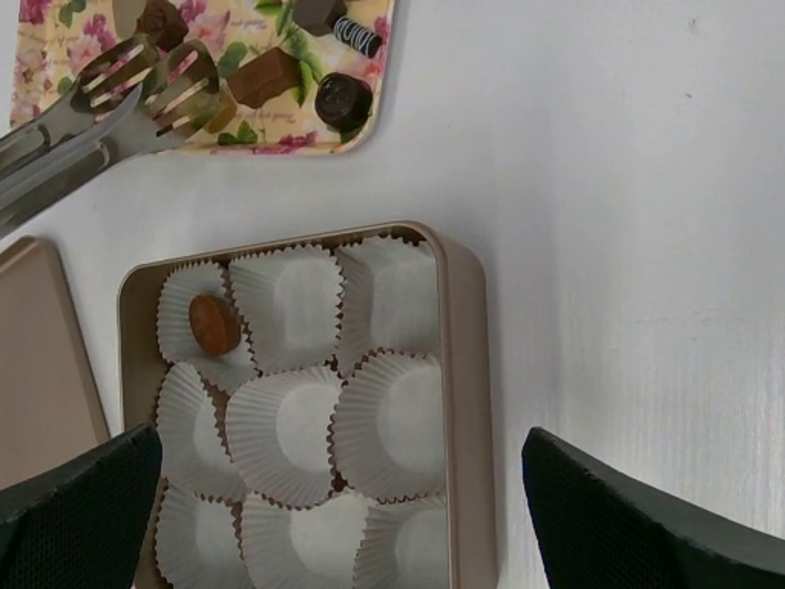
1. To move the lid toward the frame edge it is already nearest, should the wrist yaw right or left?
Right.
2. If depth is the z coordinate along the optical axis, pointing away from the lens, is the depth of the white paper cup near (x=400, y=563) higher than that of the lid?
No.
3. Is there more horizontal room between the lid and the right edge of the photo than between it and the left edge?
Yes.
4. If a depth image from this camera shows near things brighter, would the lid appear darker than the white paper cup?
Yes.
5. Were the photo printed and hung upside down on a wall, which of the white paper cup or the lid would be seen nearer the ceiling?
The white paper cup.
